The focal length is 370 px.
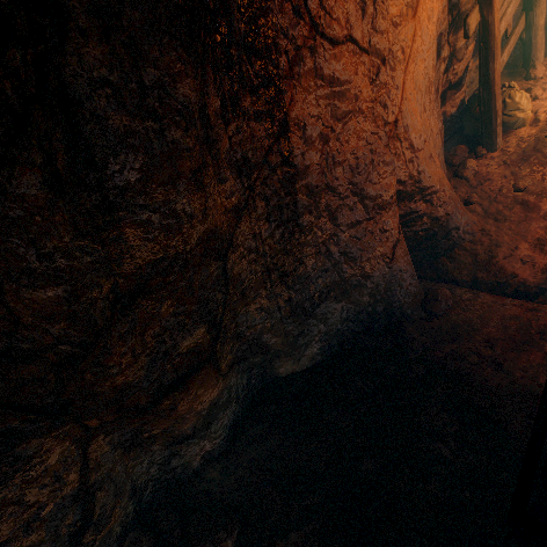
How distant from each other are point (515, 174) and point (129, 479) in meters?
6.87

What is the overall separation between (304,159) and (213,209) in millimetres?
1274

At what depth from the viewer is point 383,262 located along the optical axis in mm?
4749

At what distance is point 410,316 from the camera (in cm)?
491

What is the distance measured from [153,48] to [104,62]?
256 mm

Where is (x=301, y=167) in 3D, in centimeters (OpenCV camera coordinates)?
(26, -101, 359)

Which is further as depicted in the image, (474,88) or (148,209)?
(474,88)

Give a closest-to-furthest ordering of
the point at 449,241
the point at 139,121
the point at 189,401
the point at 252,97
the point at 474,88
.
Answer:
the point at 139,121 → the point at 252,97 → the point at 189,401 → the point at 449,241 → the point at 474,88

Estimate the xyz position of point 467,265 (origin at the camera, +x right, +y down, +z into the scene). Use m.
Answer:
(2.75, -0.10, 5.60)

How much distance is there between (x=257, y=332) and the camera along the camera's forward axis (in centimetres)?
405

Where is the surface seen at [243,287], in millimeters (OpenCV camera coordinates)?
(-294, 140, 3563)

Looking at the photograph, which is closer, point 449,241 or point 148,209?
point 148,209

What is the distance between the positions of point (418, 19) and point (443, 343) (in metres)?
3.72

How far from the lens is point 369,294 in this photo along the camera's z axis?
15.7 ft

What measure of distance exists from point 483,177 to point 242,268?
203 inches

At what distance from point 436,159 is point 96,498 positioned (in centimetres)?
586

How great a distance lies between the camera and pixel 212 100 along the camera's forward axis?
2595 millimetres

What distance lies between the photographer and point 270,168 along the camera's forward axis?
3.35m

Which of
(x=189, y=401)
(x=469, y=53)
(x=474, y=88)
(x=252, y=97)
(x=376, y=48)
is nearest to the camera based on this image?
(x=252, y=97)

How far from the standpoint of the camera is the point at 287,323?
13.9 ft

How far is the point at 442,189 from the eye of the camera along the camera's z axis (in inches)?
217

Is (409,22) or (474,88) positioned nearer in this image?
(409,22)

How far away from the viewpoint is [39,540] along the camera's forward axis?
2.36m
